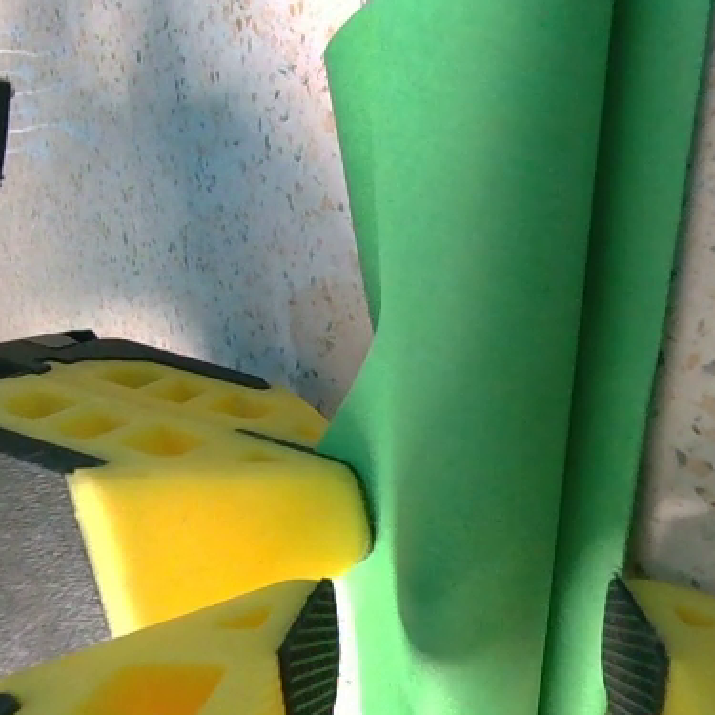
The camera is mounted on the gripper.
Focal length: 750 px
What planar move lines the claw up with the paper at x=494, y=258, no forward motion? (in centimeters)
Answer:
The horizontal and vertical correction to target the paper at x=494, y=258 is 0.2 centimetres to the right and 4.3 centimetres up.
How far forward until the jaws are level with the paper at x=494, y=258? (in centimeters)
Answer:
Depth-wise, along the approach, the paper at x=494, y=258 lies in front of the fingers by 1.1 centimetres.
